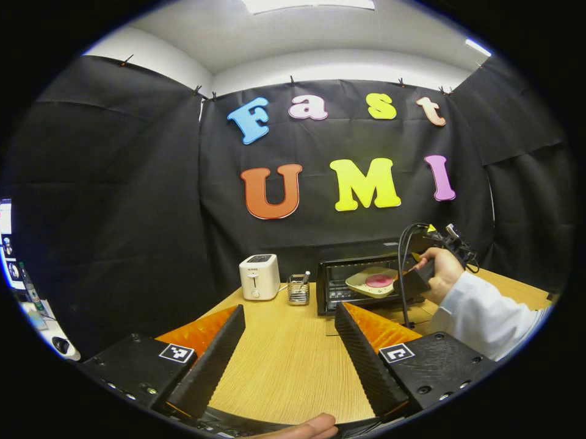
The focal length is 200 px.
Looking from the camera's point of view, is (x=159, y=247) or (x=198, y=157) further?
(x=198, y=157)

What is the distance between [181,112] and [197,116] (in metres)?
0.133

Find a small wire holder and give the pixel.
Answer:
(299, 289)

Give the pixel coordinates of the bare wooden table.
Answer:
(289, 372)

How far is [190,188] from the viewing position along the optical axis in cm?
93.1

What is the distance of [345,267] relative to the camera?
19.56 inches

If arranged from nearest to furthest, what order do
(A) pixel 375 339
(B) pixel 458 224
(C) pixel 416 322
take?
(A) pixel 375 339 → (C) pixel 416 322 → (B) pixel 458 224

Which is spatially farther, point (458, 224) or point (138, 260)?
point (458, 224)

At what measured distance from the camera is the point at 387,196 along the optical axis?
84.7 cm

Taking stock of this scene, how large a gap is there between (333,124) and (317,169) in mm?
319

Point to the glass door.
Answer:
(332, 328)

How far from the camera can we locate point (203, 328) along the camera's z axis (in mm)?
98

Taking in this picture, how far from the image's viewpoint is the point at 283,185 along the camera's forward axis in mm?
931

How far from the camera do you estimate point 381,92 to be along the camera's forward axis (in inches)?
34.19

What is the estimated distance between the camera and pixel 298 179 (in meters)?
0.919

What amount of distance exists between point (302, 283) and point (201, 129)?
3.720 feet

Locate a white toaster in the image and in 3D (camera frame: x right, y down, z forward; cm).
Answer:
(259,275), at (-11.4, 21.5, 62.1)

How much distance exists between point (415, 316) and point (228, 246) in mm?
911

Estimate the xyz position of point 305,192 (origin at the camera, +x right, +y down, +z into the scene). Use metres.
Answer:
(0.059, -0.142, 0.910)

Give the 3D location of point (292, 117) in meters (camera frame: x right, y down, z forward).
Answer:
(-0.001, -0.640, 0.939)

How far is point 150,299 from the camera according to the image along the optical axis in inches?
24.58
